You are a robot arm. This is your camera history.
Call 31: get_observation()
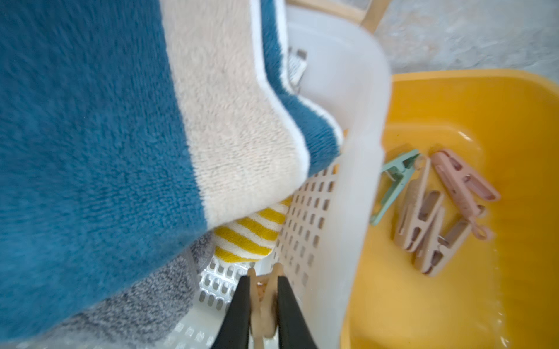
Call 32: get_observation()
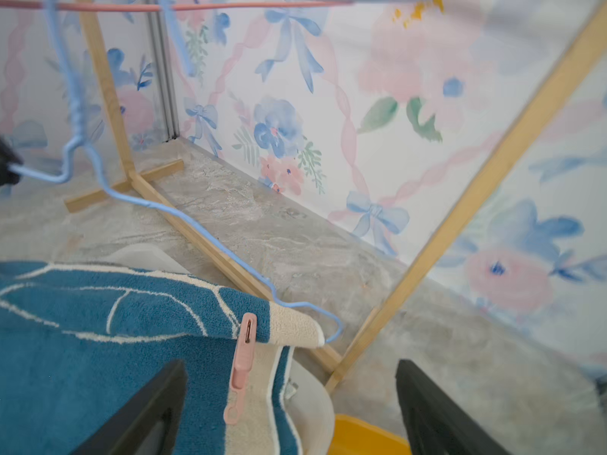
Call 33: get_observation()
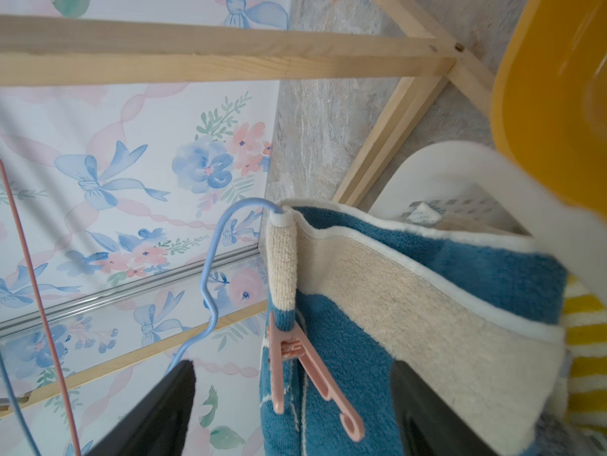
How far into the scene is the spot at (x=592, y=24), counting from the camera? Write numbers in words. Thirteen centimetres
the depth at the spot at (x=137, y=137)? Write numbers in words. Forty-seven centimetres
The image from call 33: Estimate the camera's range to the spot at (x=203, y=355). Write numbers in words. Seventy-five centimetres
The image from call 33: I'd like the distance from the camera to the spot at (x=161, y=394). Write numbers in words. Seven centimetres
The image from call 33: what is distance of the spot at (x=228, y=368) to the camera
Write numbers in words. Seventy-four centimetres
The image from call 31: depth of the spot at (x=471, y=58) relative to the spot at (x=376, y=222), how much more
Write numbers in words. Four centimetres
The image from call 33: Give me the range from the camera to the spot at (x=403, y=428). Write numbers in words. Nine centimetres
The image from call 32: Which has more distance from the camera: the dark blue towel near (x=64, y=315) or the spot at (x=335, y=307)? The spot at (x=335, y=307)
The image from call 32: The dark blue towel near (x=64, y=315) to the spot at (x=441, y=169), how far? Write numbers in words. Fifty-seven centimetres
